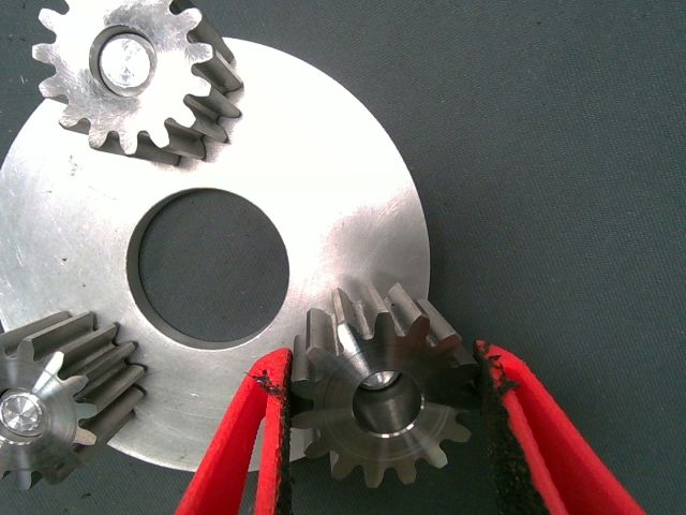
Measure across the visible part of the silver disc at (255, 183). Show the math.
Physical size ≈ 10.7 cm
Edge pixels: (86, 310), (360, 105)
Size in pixels = √((360 − 86)² + (310 − 105)²) = 342 px
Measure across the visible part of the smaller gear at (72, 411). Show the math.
Physical size ≈ 4.1 cm
Edge pixels: (72, 317), (72, 470)
Size in pixels = 470 − 317 = 153 px
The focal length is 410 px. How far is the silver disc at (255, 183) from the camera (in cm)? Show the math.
Depth = focal length × physical size / size in pixels = 410 × 10.7 / 342 = 12.8 cm
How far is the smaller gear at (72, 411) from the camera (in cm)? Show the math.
Depth = focal length × physical size / size in pixels = 410 × 4.1 / 153 = 11.0 cm
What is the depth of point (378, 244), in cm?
12.7
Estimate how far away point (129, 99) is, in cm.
9.6
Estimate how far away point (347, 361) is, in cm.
8.5
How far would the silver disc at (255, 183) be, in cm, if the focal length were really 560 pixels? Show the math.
Depth = focal length × physical size / size in pixels = 560 × 10.7 / 342 = 17.5 cm
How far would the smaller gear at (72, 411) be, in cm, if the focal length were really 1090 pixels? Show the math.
Depth = focal length × physical size / size in pixels = 1090 × 4.1 / 153 = 29.2 cm
